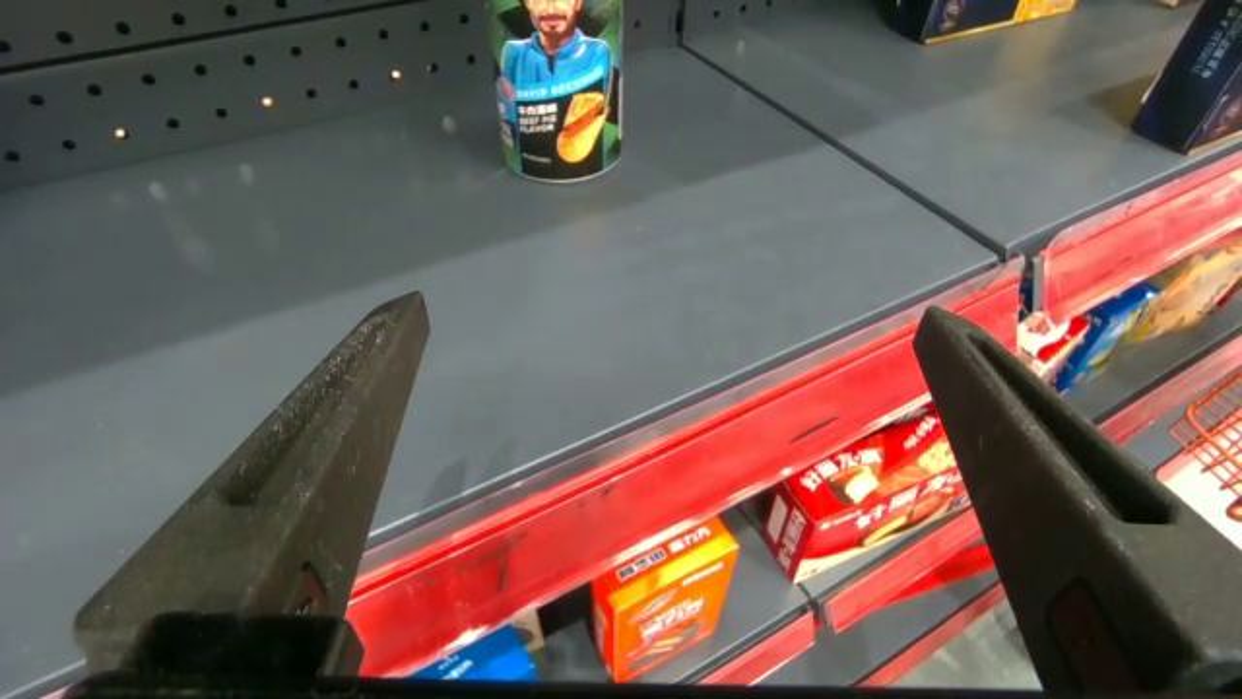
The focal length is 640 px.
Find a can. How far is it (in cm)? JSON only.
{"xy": [554, 35], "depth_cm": 29.7}
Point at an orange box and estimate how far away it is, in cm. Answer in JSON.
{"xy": [662, 593], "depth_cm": 41.7}
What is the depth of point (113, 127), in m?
0.344
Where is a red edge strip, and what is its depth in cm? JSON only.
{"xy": [783, 647], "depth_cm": 55.8}
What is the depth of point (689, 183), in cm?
34.2
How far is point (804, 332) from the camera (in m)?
0.265
